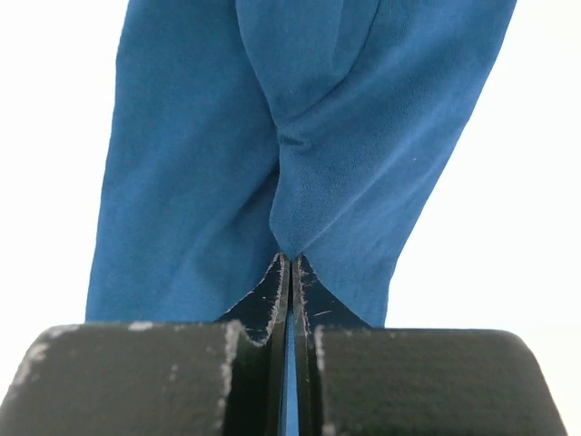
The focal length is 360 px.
- the navy t-shirt @ <201, 163> camera range: 18 cm.
- greater camera distance (the spot at pixel <204, 294>, the spot at pixel <545, 224>): The spot at pixel <545, 224>.
- depth reading for the spot at pixel <158, 67>: 17 cm.
- depth at the spot at pixel <364, 65>: 16 cm.
- camera range to the spot at pixel <99, 223>: 18 cm.
